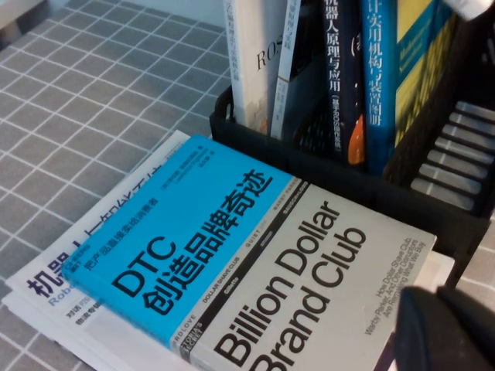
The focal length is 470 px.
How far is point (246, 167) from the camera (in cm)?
42.0
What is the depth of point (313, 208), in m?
0.389
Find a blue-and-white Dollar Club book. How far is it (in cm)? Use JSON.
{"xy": [246, 267], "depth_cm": 35.8}
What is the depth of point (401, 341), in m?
0.113
